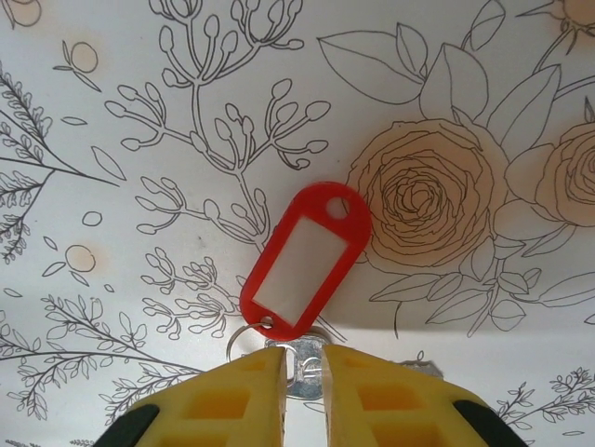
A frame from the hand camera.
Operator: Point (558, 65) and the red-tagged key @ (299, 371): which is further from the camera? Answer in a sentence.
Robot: Between point (558, 65) and the red-tagged key @ (299, 371), the more distant from the lens is the red-tagged key @ (299, 371).
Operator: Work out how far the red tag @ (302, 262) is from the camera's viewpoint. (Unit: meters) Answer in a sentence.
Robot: From the viewpoint of this photo, the red tag @ (302, 262) is 0.097 m away.
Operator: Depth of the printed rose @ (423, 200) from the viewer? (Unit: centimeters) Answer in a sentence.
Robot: From the viewpoint of this photo, the printed rose @ (423, 200) is 9.1 cm away.
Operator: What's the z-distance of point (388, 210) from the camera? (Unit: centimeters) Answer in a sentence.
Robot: Along the camera's viewing axis, point (388, 210) is 9.3 cm out.
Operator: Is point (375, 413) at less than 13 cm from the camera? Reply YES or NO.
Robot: YES
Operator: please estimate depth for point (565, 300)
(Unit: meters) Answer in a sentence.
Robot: The z-distance from the camera to point (565, 300) is 0.096 m.
